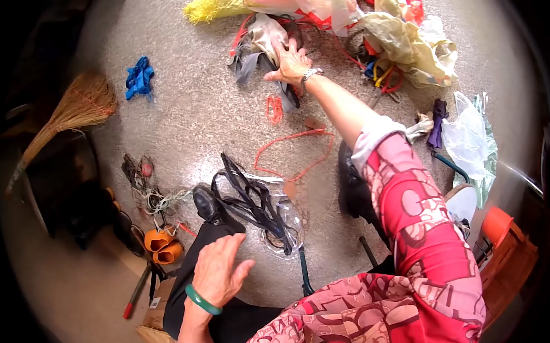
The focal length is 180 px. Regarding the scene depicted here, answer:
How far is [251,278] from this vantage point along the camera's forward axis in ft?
2.481

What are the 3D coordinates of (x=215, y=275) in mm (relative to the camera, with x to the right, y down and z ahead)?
(-82, 144, 215)

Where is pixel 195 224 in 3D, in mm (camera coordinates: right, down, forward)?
(-310, 206, 646)

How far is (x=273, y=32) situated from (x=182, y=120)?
361 millimetres

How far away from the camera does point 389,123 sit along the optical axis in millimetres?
191

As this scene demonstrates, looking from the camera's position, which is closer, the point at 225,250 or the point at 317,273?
the point at 225,250

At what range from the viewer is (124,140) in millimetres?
518

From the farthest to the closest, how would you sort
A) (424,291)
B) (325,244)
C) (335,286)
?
(325,244)
(335,286)
(424,291)

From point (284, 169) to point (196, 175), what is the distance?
0.285 meters

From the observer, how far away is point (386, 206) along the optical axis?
17.1cm

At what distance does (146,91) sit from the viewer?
1.399 feet

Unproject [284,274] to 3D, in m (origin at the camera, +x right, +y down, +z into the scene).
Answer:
(0.042, 0.471, 0.747)

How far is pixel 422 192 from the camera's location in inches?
5.49

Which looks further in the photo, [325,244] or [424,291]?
[325,244]

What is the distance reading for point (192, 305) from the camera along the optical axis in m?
0.186

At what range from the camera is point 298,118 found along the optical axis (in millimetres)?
489

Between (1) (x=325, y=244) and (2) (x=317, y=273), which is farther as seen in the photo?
(2) (x=317, y=273)

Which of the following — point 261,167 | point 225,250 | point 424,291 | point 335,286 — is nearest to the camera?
point 424,291

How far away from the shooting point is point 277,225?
1.974 feet

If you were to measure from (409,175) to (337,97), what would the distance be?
15.6cm

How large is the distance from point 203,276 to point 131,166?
0.560 m

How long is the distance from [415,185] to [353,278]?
0.142m

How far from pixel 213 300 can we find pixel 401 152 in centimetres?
30.2
